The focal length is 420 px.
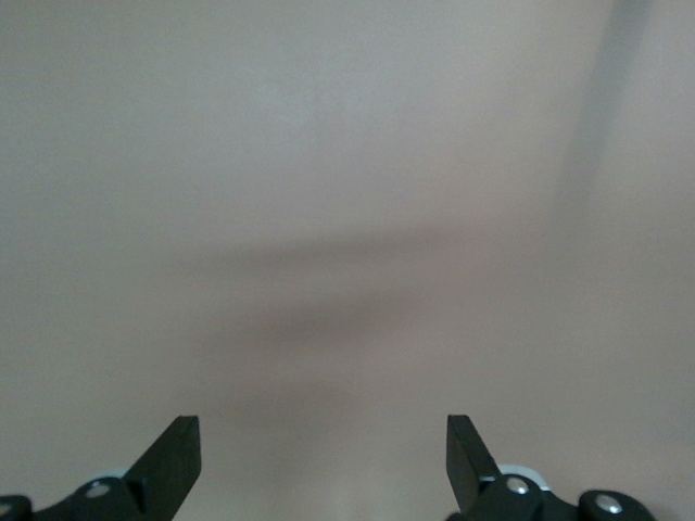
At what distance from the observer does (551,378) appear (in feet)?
1.882

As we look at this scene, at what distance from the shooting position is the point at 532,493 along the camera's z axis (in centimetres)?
10.1

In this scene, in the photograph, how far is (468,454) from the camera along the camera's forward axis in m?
0.123

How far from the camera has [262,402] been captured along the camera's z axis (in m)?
0.576

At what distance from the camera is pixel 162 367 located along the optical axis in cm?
55.9

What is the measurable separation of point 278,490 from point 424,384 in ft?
0.870

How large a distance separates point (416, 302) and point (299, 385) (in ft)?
0.640

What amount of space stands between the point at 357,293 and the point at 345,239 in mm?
73

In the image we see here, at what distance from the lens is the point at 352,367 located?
1.853ft

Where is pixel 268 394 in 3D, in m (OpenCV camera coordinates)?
(-0.112, 0.176, 0.573)

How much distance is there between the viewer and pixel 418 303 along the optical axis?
54.4 cm

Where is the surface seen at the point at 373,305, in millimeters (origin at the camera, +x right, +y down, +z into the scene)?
(29, 52, 544)

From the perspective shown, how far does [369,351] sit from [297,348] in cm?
9.6

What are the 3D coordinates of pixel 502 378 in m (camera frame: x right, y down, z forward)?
(0.207, 0.154, 0.572)

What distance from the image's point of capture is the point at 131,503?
98 mm

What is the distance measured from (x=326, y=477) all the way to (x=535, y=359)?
0.338 m

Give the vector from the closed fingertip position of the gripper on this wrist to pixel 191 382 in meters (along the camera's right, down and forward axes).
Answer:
(-0.204, 0.096, 0.400)

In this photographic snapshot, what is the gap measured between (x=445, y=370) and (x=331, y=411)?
16.6cm

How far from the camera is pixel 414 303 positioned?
1.786 feet
